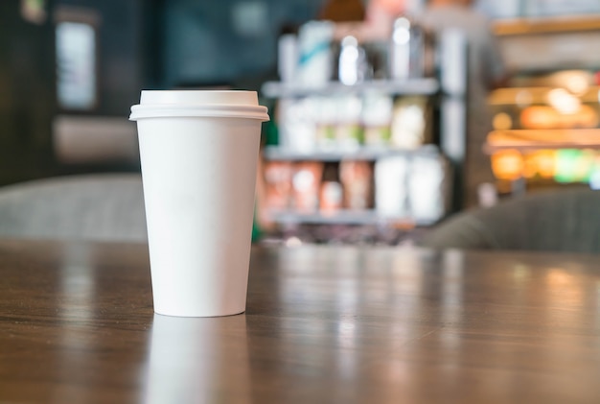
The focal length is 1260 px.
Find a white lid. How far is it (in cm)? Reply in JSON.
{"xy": [198, 105], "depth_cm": 87.1}
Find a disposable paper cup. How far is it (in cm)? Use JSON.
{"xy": [198, 196], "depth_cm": 88.6}
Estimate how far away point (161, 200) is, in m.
0.896
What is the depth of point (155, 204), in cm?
90.0
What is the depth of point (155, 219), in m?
0.900
